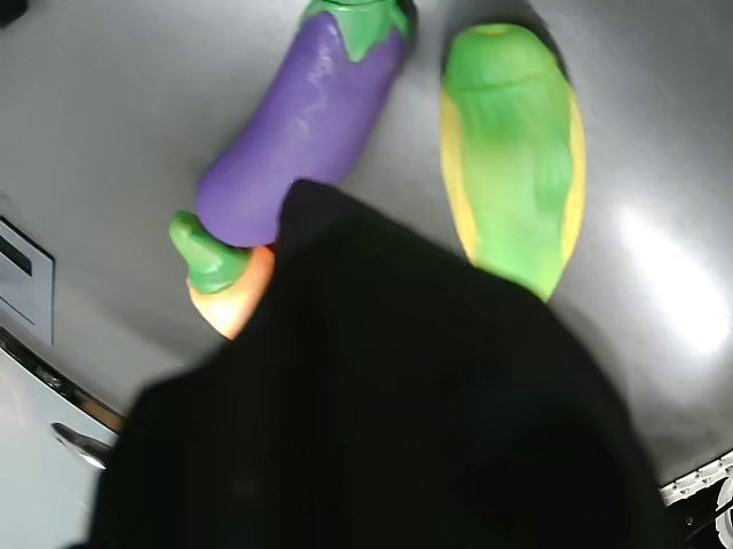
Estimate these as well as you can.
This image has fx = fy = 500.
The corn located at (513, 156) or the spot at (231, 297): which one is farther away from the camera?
The spot at (231, 297)
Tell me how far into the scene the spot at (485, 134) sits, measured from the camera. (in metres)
Approximately 0.141 m
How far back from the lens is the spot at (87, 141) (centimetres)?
Approximately 23.1 cm
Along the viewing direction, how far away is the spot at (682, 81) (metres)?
Approximately 0.139 m
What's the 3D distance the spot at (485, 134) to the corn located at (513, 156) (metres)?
Approximately 0.011 m
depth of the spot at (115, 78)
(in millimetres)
Approximately 200 mm
